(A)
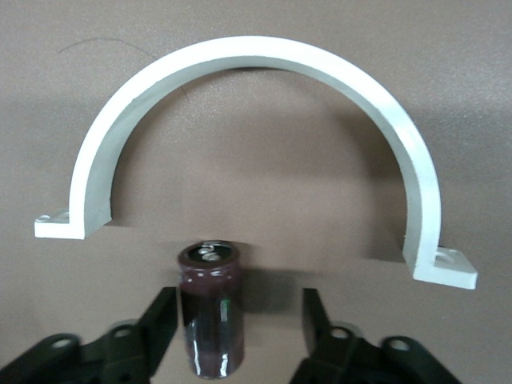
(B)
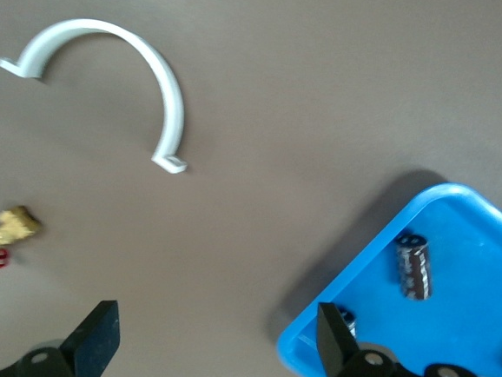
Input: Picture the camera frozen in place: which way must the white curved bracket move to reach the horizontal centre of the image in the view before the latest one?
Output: left
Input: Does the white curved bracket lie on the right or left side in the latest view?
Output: left
